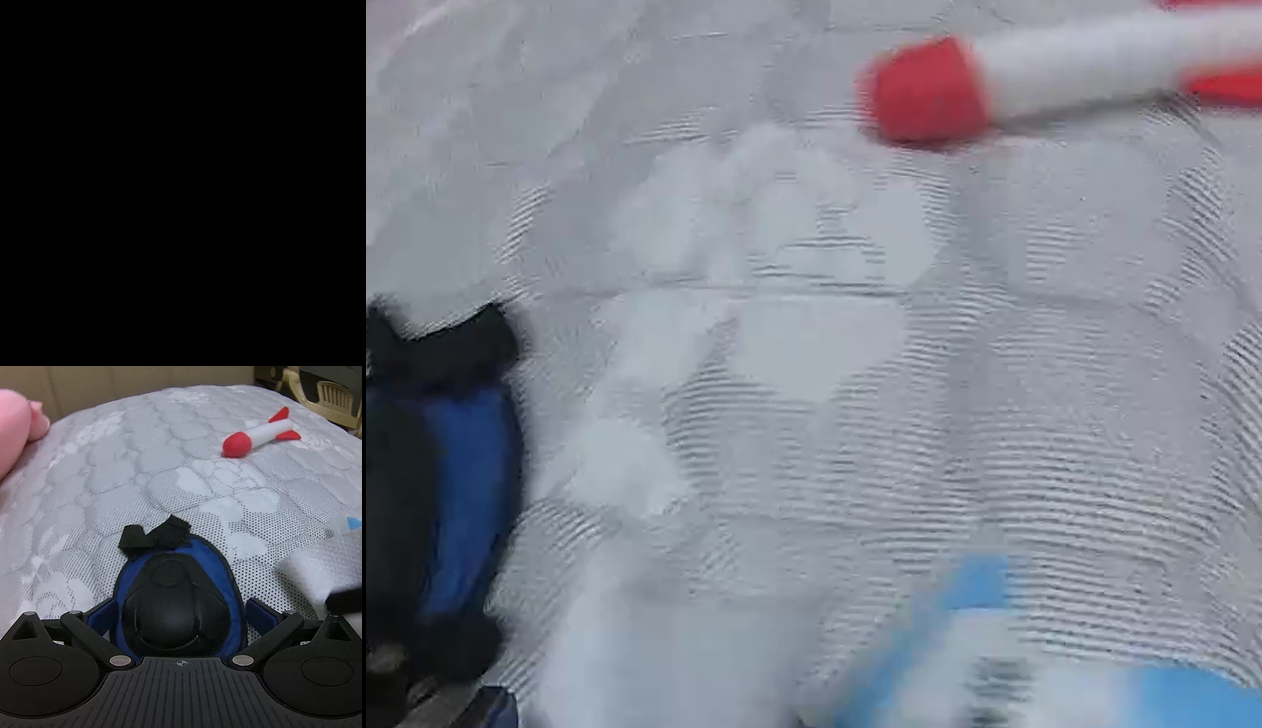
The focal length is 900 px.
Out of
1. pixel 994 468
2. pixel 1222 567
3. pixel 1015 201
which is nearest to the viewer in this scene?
pixel 1222 567

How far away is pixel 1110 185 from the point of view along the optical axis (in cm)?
25.6

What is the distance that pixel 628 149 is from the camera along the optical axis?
0.31 meters

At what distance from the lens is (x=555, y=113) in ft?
1.09

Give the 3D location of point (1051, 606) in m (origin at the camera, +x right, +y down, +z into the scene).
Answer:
(0.052, 0.049, 0.182)

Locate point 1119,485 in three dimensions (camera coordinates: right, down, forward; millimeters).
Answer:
(71, 25, 197)

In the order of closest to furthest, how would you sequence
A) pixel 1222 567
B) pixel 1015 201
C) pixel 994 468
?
pixel 1222 567 < pixel 994 468 < pixel 1015 201

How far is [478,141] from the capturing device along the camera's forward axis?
332 millimetres

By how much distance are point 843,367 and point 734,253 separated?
0.182ft

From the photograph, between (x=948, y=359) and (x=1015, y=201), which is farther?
(x=1015, y=201)

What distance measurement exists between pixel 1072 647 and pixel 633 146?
0.22 m

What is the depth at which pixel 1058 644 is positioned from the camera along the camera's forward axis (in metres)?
0.18

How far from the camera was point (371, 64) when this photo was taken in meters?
0.40

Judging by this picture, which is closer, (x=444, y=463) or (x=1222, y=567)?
(x=1222, y=567)

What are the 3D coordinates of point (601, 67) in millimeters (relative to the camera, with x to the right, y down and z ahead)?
(-82, -124, 347)

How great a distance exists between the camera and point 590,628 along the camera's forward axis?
19.4 cm

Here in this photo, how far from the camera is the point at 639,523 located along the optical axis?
0.21 m

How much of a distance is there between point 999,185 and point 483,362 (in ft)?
0.52

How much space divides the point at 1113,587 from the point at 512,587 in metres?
0.14

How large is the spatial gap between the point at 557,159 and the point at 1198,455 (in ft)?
0.77

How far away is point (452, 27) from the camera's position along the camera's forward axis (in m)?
0.41

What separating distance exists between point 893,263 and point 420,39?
11.89 inches
